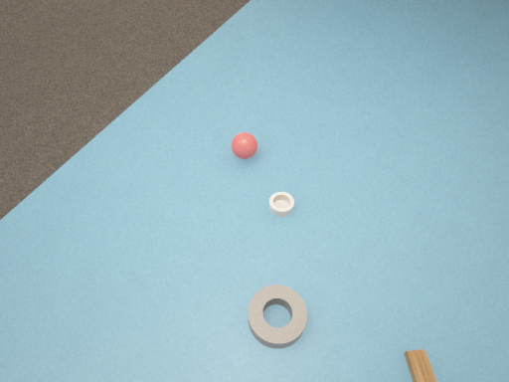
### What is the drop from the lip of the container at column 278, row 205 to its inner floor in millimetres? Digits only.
11

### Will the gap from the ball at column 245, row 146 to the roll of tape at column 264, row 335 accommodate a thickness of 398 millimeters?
No

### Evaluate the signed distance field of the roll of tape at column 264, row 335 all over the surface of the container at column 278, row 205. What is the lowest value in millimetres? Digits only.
103

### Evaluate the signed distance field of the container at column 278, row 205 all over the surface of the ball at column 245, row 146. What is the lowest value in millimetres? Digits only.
75

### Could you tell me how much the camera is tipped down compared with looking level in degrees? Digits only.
52

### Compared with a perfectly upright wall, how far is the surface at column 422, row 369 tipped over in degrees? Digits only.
90

